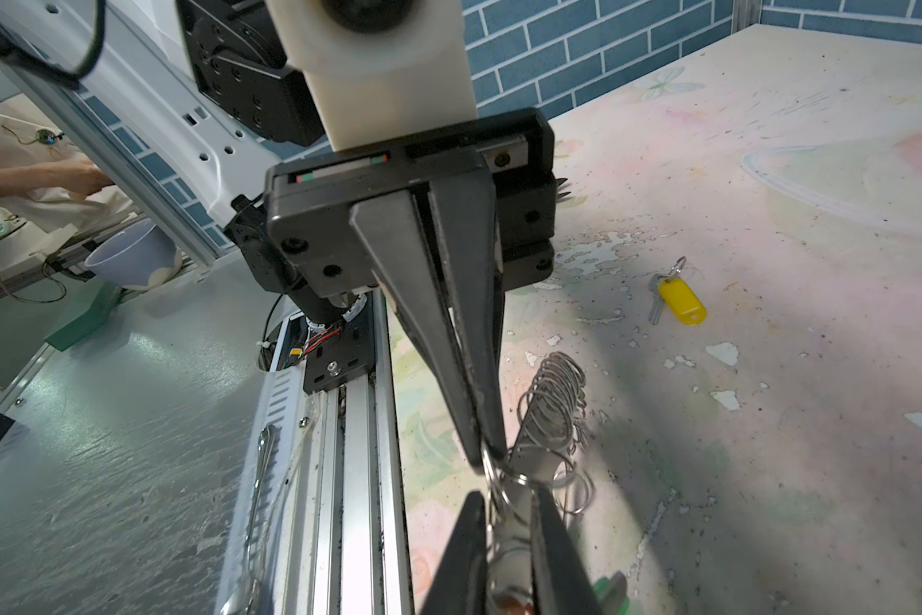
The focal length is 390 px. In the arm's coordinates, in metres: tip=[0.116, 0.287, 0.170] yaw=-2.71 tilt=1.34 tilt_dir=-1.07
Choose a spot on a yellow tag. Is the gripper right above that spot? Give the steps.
Yellow tag: at (674, 291)
Where the gripper would land: (498, 508)
Error right in the picture ~ 0.109 m
Error up in the picture ~ 0.201 m
Picture right, in the arm's axes = (cos(yaw), sin(yaw)) = (cos(-2.71), sin(-2.71)) = (-0.908, -0.418)
Picture up, in the arm's axes = (-sin(yaw), cos(yaw)) = (0.418, -0.908)
Move = error right * picture right + error up * picture up = 0.109 * (-0.908, -0.418) + 0.201 * (0.418, -0.908) = (-0.015, -0.228) m
New position = tip + move = (0.116, 0.287) + (-0.015, -0.228) = (0.101, 0.059) m
Length of the move = sqrt((-0.015)**2 + (-0.228)**2) = 0.228 m
Lined up (within 0.02 m)? 0.228 >= 0.02, so no
